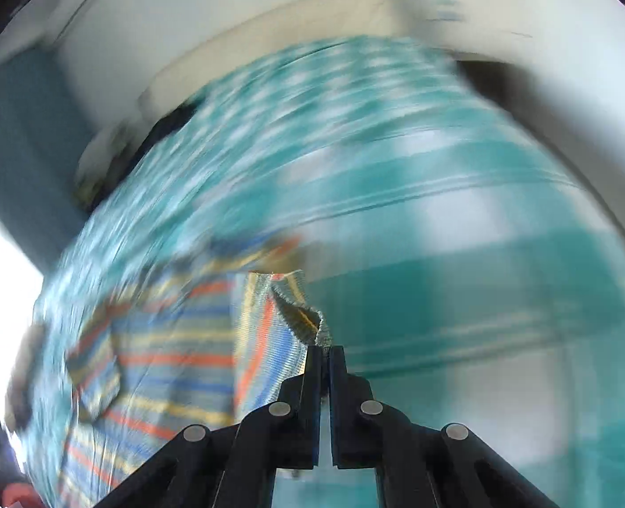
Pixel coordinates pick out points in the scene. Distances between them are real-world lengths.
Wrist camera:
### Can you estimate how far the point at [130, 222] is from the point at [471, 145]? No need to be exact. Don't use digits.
eight hundred one millimetres

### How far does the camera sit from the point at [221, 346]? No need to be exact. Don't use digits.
two hundred thirty millimetres

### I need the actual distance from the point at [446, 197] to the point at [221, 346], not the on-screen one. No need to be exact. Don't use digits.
two hundred fifty-eight millimetres

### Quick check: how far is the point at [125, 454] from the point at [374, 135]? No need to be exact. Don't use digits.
five hundred forty-three millimetres

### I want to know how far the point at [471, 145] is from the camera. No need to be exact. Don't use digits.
two hundred eighty-nine millimetres

